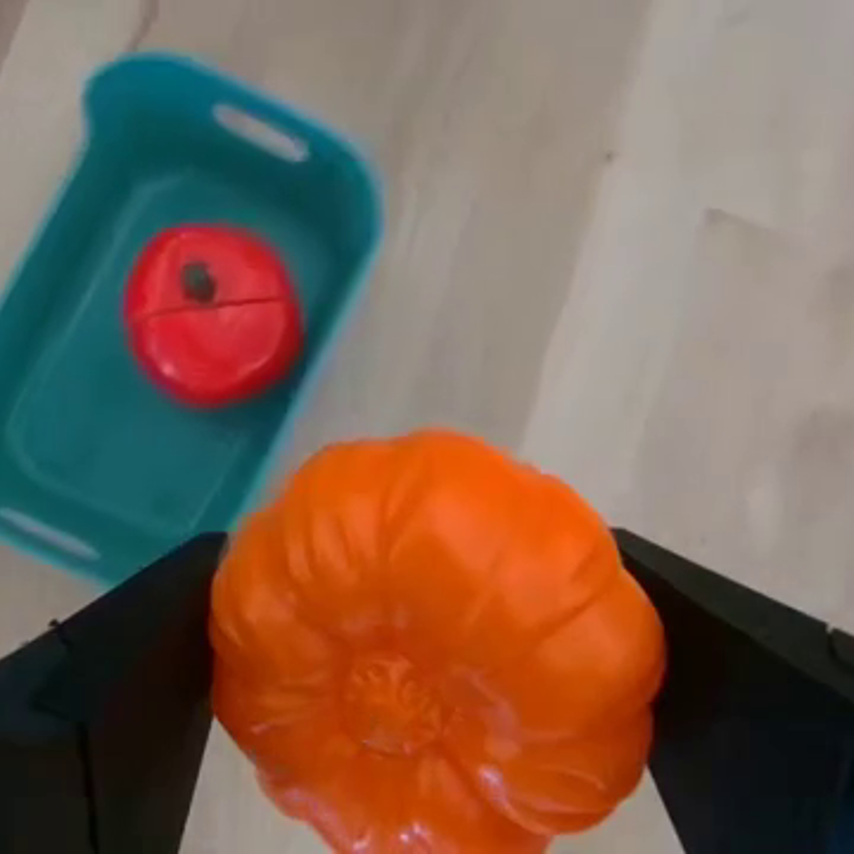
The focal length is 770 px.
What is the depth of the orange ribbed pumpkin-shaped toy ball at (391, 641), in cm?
8.5
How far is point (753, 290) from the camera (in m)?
0.34
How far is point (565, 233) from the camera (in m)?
0.33
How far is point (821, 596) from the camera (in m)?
0.33
